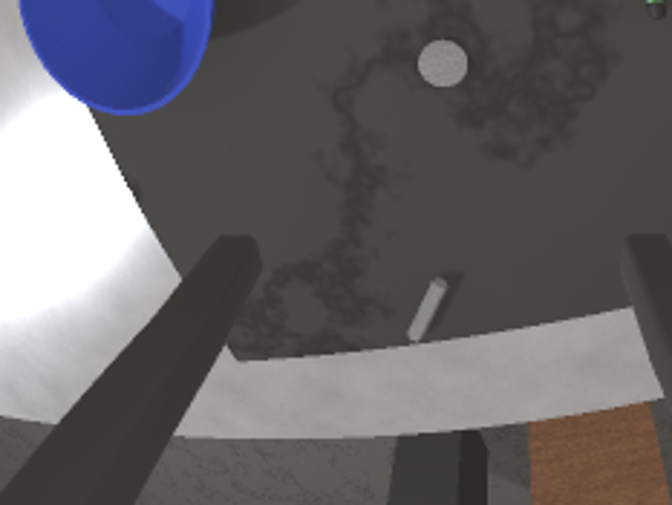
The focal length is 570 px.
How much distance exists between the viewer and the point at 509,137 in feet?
0.880

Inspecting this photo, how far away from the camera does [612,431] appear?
1355 millimetres

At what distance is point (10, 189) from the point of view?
0.396m

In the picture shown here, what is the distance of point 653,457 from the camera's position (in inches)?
48.63

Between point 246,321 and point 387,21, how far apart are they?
0.237 m

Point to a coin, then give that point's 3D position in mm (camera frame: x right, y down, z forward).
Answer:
(442, 62), at (49, -89, 251)

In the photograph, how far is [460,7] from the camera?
0.234 meters

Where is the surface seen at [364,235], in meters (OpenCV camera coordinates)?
(0.017, -0.010, 0.328)

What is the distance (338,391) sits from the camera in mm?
432

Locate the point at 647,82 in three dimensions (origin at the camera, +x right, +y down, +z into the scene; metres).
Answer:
(0.148, -0.079, 0.231)

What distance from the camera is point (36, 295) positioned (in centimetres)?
47.0

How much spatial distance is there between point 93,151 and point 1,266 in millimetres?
204

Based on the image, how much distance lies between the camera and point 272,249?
0.353 m
